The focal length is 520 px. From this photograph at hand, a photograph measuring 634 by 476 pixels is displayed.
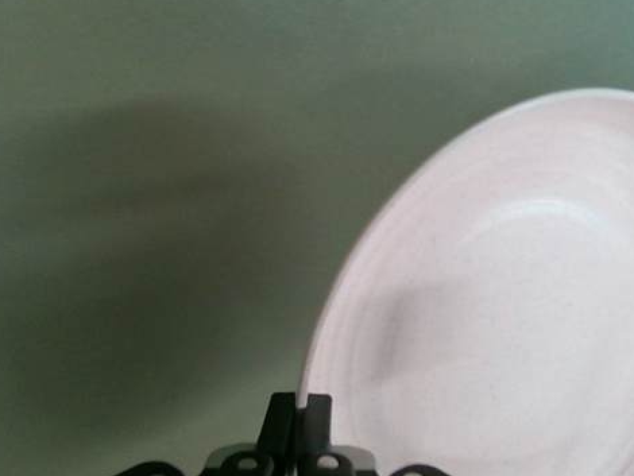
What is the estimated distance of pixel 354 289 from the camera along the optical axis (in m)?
0.160

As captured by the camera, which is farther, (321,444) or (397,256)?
(397,256)

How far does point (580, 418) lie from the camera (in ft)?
0.690

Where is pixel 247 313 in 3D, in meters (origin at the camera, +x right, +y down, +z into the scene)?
(-0.045, 0.049, 0.343)

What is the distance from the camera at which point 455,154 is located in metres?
0.156

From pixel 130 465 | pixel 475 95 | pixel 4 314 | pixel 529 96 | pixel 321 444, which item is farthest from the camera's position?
pixel 529 96

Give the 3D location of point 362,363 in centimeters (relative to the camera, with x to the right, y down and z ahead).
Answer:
(1.5, 4.1, 16.9)

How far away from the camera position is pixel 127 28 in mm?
256

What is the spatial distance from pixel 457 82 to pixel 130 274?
0.815 ft

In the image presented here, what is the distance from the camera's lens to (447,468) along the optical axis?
19.4 centimetres

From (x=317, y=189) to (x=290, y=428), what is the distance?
21.2cm

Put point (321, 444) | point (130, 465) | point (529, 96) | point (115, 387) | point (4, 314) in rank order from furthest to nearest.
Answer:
point (529, 96) > point (130, 465) > point (115, 387) > point (4, 314) > point (321, 444)

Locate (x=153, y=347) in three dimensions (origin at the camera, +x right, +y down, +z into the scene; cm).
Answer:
(-9.9, 6.6, 31.8)

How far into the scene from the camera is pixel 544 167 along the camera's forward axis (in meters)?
0.171

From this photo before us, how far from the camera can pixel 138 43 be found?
0.854ft

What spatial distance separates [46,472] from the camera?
31.2 centimetres

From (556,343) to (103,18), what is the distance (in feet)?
0.808

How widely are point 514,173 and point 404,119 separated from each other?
19.1cm

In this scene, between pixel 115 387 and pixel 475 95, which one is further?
pixel 475 95

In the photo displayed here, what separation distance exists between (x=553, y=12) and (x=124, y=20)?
302 mm

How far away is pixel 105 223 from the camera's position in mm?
281

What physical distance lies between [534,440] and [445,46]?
25.2cm

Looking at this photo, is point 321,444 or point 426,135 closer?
point 321,444
